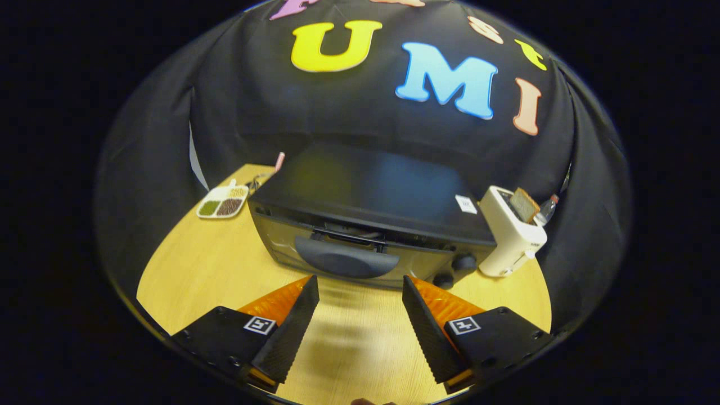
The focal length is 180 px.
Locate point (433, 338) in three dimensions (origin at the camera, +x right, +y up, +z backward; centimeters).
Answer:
(3.6, -7.7, -6.8)

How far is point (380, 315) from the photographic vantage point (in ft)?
0.84

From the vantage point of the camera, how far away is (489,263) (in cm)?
31.7

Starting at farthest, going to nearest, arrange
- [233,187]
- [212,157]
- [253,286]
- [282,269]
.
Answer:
[212,157] → [233,187] → [282,269] → [253,286]

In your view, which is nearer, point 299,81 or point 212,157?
point 299,81

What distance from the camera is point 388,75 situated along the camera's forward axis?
0.46 meters

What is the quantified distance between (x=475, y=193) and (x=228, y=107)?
115.3cm

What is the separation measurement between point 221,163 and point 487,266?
101.1cm

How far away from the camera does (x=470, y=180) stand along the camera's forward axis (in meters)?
0.67

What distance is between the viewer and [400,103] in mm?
521

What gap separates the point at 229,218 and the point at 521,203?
0.68m

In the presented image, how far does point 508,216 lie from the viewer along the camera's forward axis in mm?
279

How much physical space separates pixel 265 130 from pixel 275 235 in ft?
2.02

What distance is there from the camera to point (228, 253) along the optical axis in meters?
0.29

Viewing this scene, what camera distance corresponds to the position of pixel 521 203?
287 millimetres

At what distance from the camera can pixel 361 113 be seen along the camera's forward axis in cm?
55.4

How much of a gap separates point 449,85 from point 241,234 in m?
0.81

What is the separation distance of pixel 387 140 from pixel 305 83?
39.1 cm

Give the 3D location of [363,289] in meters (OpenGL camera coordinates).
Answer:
(-0.003, -0.160, -0.296)

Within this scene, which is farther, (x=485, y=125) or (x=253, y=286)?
(x=485, y=125)

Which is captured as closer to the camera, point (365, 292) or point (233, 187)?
point (365, 292)

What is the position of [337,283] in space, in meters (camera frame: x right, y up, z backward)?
(-0.048, -0.148, -0.297)

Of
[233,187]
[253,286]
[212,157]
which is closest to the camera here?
[253,286]
